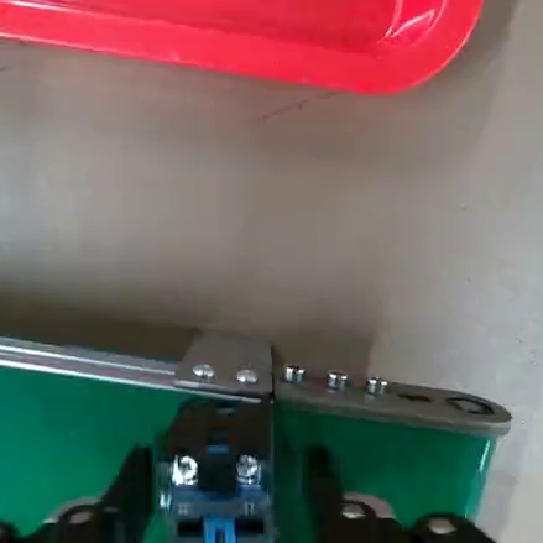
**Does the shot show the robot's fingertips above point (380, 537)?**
yes

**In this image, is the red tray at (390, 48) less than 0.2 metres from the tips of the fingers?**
yes

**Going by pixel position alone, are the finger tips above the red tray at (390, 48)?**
no

